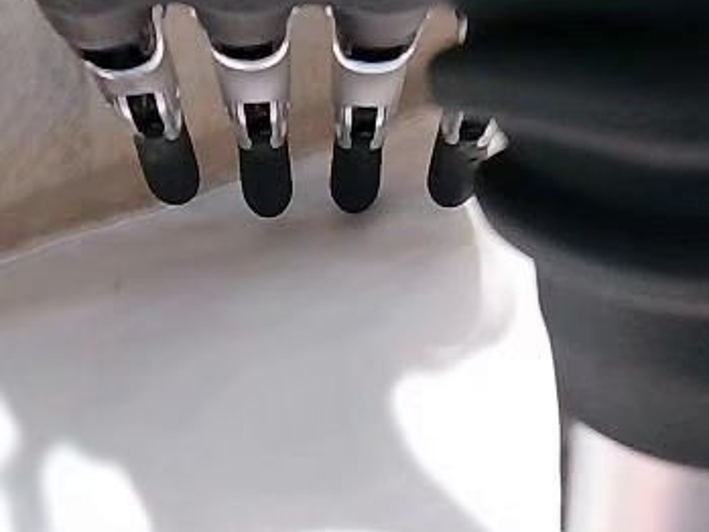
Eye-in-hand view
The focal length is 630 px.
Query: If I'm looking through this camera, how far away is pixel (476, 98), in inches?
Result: approx. 2.6in
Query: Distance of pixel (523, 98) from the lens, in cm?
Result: approx. 6.0cm
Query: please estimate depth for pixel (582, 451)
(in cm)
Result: approx. 7.6cm
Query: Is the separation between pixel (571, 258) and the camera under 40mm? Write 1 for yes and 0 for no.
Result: 0
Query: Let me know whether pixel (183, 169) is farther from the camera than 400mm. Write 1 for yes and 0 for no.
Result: 0
